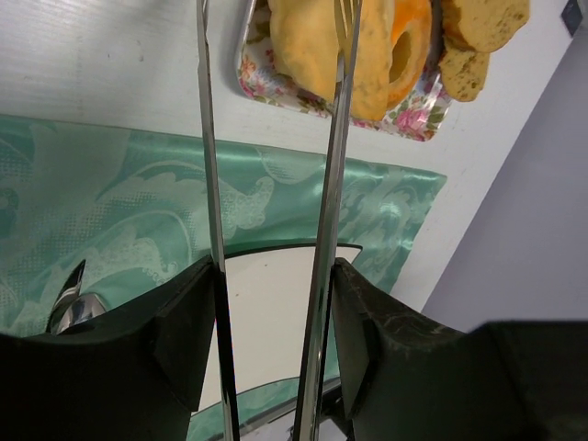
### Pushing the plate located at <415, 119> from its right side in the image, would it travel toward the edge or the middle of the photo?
the middle

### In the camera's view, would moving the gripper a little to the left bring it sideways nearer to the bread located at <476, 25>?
no

